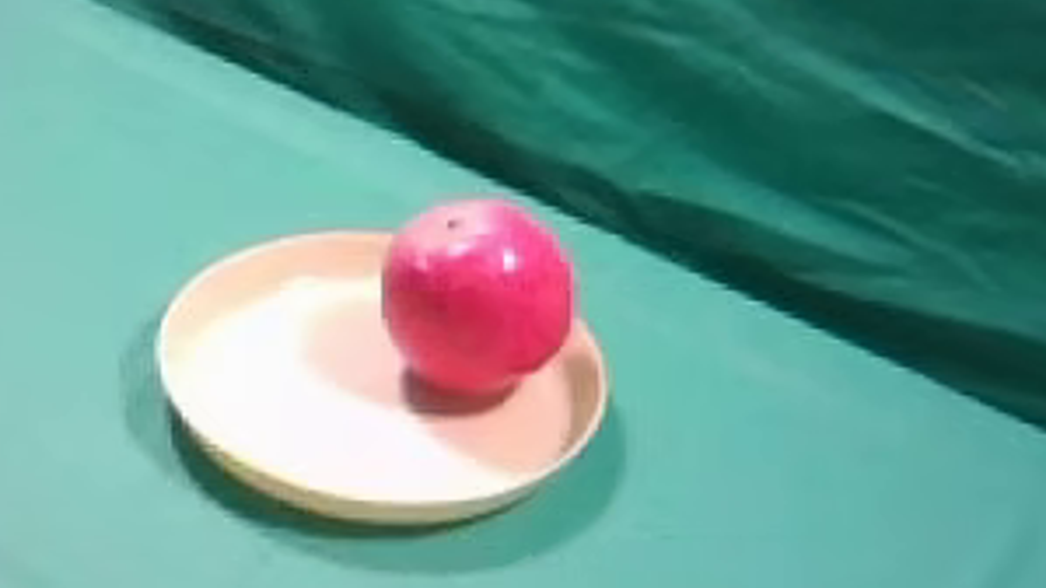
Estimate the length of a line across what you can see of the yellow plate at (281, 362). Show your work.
Actual size ≈ 18.1 cm
Opposite edges: (180, 297), (559, 470)
Size in the image = sqrt((559 - 180)^2 + (470 - 297)^2) = 417 px
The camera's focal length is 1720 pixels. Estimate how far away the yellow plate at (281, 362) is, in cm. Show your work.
Depth = focal length * actual size / size in the image = 1720 * 18.1 / 417 = 74.7 cm
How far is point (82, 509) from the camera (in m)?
0.65
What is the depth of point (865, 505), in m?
0.71
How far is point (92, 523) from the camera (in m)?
0.65
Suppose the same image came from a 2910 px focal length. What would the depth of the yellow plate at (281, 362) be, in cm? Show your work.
Depth = focal length * actual size / size in the image = 2910 * 18.1 / 417 = 126.3 cm
